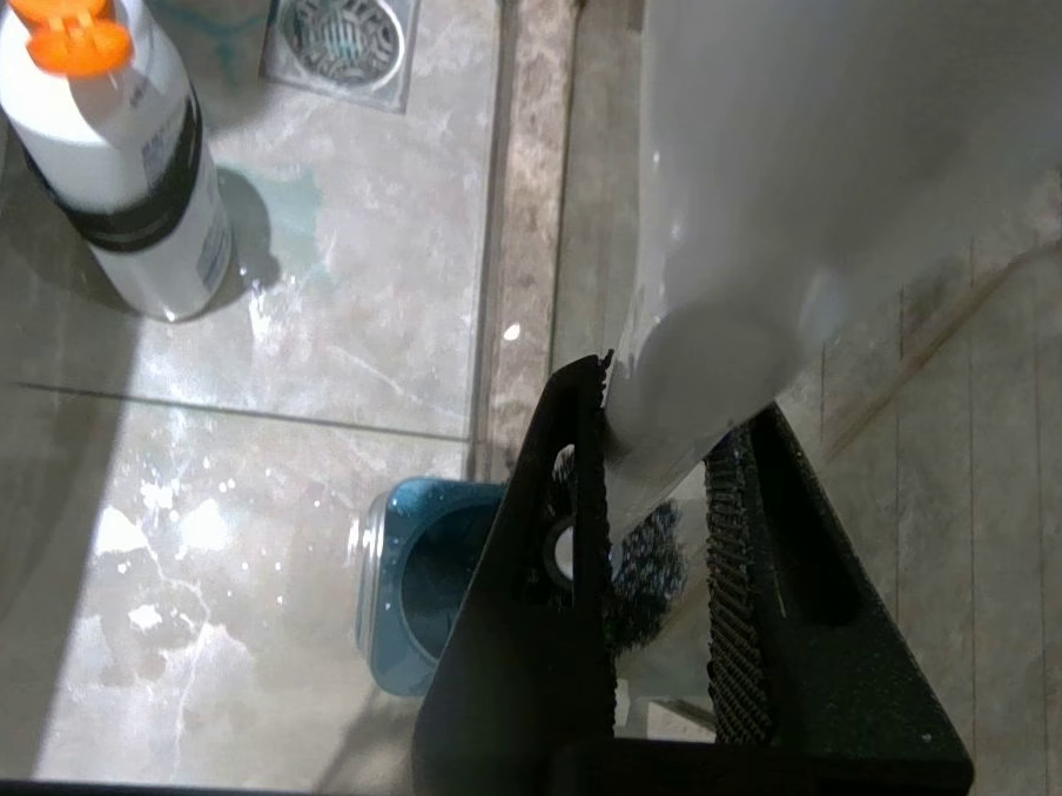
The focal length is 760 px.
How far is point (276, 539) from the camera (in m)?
0.491
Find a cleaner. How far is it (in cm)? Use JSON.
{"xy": [111, 164], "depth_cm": 30.2}
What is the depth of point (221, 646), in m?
0.471
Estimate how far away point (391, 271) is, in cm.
54.2
